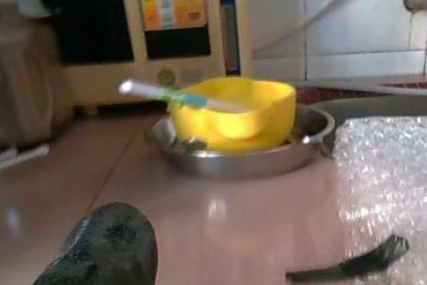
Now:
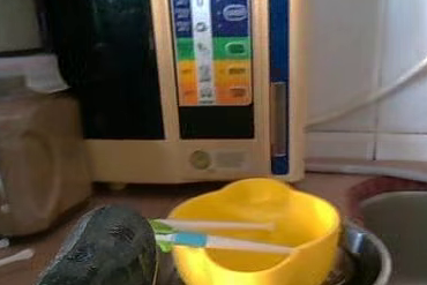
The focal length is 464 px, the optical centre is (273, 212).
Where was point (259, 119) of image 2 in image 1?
[213, 38]
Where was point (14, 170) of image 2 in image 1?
[18, 84]
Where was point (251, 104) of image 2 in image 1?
[205, 25]
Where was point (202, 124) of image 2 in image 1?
[165, 45]
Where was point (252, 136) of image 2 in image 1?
[208, 53]
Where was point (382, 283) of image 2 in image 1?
[331, 127]
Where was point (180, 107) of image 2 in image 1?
[145, 32]
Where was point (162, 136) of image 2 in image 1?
[131, 59]
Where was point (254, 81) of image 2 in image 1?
[207, 5]
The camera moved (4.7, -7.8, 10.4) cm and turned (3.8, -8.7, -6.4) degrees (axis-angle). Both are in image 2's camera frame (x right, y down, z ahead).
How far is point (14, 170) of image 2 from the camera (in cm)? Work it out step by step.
Match in image 1: (18, 84)
Lens distortion: small
With the camera's turn undone = (18, 84) rotated by (-3.8, 8.7, 6.4) degrees = (119, 102)
Disparity in x = 119 - 14 = 105 px
Pixels from centre = 119 - 273 = -154 px
Depth = (focal length * move right - pixels from centre * move ahead) / disparity = (464 * 4.7 - (-154) * 10.4) / 105 = (2180.8 - (-1601.6)) / 105 = 3782.4 / 105 = 36.0 cm
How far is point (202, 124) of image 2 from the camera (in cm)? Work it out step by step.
Match in image 1: (165, 45)
Lens distortion: small
With the camera's turn undone = (165, 45) rotated by (-3.8, 8.7, 6.4) degrees = (255, 75)
Disparity in x = 255 - 202 = 53 px
Pixels from centre = 255 - 273 = -18 px
Depth = (focal length * move right - pixels from centre * move ahead) / disparity = (464 * 4.7 - (-18) * 10.4) / 53 = (2180.8 - (-187.2)) / 53 = 2368 / 53 = 44.7 cm
